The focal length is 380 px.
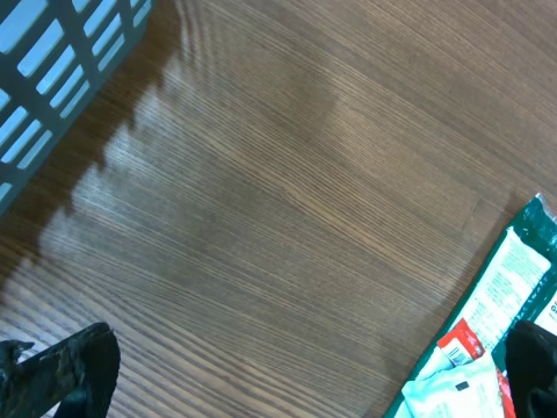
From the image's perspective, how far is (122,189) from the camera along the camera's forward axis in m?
0.279

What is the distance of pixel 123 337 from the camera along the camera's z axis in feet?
0.884

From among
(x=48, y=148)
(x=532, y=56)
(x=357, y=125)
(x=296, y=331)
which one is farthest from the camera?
(x=532, y=56)

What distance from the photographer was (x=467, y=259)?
0.328m

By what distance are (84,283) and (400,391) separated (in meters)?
0.251

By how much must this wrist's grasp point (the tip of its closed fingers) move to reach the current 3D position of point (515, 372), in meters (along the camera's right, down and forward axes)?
(0.047, 0.004, -0.012)

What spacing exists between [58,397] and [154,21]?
0.288m

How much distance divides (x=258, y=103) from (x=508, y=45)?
0.271 metres

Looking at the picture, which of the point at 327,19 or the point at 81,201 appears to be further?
the point at 327,19

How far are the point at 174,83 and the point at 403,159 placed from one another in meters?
0.198

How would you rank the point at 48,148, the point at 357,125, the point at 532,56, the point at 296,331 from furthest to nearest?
the point at 532,56
the point at 357,125
the point at 296,331
the point at 48,148

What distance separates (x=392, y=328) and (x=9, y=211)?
11.52 inches

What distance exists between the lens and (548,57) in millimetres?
372

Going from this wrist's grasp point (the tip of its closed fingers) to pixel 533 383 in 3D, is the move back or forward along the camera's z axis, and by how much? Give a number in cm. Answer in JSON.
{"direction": "back", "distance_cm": 1.9}

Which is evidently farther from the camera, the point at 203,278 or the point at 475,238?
the point at 475,238

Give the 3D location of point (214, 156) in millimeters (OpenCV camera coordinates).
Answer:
(-48, -40, 294)

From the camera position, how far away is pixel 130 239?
276 mm

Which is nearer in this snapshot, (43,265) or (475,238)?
(43,265)

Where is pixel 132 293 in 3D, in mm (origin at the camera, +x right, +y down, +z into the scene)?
(-101, 59, 273)

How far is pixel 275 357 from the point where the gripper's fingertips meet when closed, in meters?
0.208

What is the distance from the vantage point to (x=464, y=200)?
0.334m

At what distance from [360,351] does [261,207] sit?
0.141 metres

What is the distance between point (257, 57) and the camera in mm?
308

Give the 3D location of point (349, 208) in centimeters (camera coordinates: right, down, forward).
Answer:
(6.0, 0.0, 31.1)

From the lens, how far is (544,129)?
14.24 inches

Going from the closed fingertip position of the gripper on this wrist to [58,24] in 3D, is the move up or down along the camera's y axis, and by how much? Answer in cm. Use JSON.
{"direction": "up", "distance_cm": 12.2}

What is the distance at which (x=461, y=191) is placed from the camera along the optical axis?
33.4 centimetres
